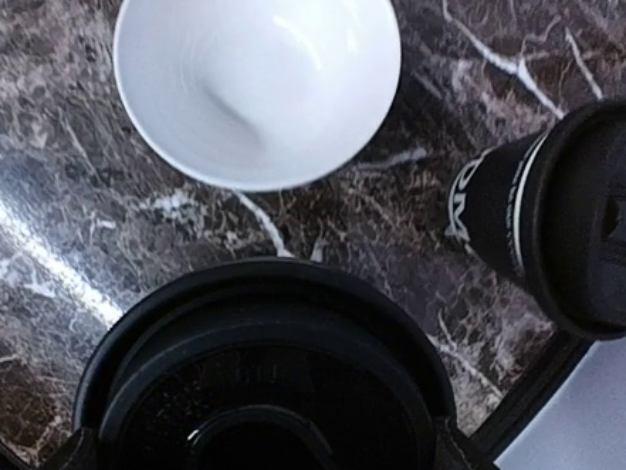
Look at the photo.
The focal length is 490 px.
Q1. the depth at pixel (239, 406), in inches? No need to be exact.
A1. 4 inches

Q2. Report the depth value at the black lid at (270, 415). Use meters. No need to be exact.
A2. 0.09 meters

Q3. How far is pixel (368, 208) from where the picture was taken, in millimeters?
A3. 256 millimeters

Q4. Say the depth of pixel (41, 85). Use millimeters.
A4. 230 millimeters

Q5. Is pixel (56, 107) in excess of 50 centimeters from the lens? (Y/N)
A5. N

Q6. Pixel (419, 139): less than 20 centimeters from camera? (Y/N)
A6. N

